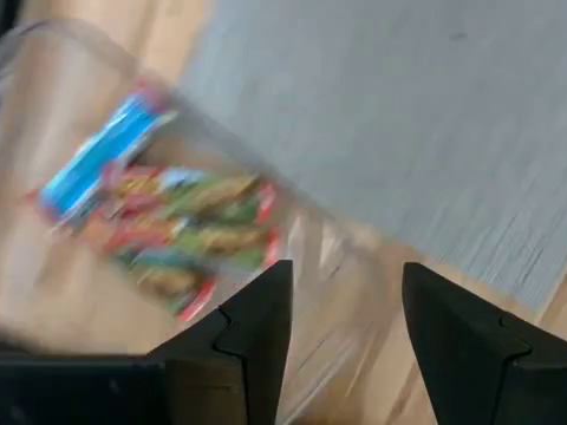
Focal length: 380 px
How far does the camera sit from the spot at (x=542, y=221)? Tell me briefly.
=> Depth: 307 mm.
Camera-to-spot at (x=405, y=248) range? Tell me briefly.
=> Around 321 mm.
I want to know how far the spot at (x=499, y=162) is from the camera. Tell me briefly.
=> Approximately 304 mm.
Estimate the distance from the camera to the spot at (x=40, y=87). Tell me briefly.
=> 327 mm, roughly.
